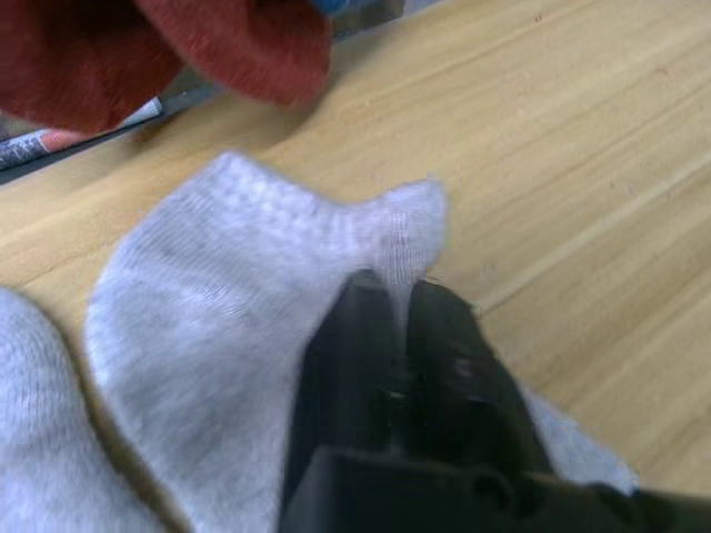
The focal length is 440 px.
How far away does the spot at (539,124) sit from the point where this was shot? 149 millimetres
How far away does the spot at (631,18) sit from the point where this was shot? 176 millimetres
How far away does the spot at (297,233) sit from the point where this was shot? 114 millimetres
